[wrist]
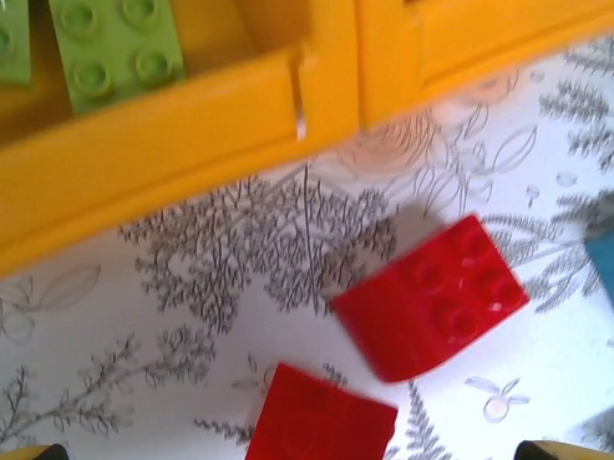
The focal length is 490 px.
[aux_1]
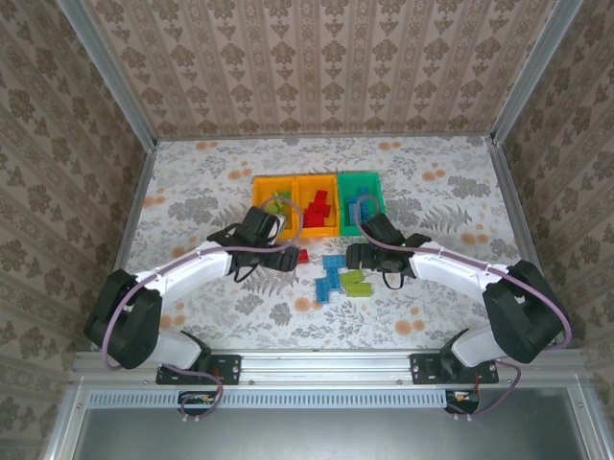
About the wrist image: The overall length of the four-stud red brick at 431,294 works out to 4.9 centimeters.
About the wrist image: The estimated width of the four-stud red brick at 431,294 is 3.2 centimeters.
